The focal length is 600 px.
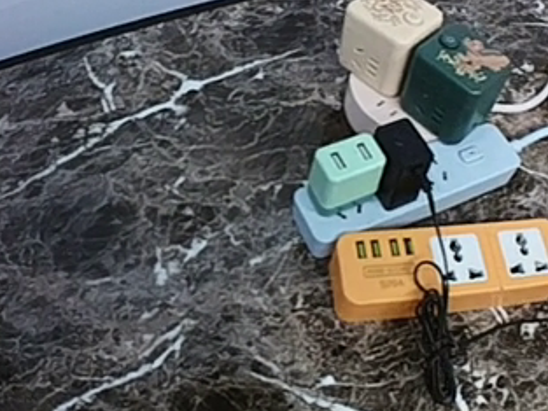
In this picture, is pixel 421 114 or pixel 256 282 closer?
pixel 256 282

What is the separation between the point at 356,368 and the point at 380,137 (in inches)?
5.60

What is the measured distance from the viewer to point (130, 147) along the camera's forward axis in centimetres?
44.1

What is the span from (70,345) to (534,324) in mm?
306

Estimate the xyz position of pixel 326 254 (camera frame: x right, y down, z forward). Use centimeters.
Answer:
(3.5, 3.2, 39.4)

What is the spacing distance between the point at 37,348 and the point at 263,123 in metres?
0.24

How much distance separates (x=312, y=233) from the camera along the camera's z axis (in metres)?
0.38

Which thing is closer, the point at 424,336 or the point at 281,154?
the point at 424,336

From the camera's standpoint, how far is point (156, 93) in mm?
472

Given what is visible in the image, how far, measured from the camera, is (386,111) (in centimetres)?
43.5

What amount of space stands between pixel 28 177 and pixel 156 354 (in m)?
0.17

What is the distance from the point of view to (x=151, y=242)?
400mm

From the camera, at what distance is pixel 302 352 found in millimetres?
366

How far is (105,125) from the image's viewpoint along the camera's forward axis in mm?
451

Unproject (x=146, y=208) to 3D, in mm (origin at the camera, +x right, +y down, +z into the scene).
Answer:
(-89, 3, 414)

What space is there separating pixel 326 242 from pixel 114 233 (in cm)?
14.4

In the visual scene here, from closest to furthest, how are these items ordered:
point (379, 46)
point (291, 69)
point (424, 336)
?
point (424, 336) < point (379, 46) < point (291, 69)

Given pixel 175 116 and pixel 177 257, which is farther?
pixel 175 116

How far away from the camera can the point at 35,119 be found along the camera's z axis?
45.1 cm

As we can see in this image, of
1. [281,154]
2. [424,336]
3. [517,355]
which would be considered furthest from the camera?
[281,154]

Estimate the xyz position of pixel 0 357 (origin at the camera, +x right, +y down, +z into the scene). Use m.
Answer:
(-0.171, 0.100, 0.347)

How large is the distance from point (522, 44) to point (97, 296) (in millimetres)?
443

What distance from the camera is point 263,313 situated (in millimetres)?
379
